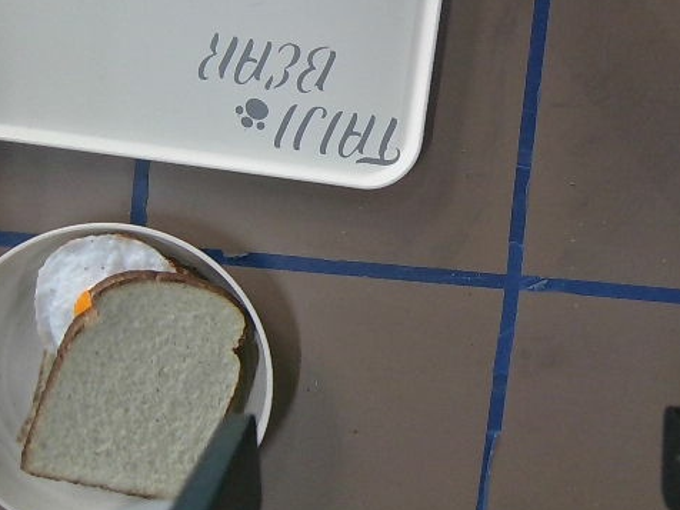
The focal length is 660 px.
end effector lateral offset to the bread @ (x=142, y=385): Left by 176 millimetres.
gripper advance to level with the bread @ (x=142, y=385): 241 millimetres.
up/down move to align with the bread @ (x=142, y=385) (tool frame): Down by 87 millimetres.
